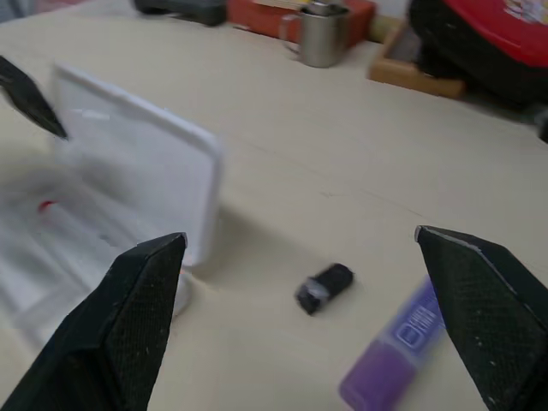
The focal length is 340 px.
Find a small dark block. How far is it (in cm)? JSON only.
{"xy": [324, 288], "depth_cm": 21.8}
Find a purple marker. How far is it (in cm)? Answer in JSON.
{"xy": [396, 351], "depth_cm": 18.8}
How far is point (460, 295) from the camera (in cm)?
7.9
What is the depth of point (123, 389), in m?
0.061
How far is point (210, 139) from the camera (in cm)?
18.4
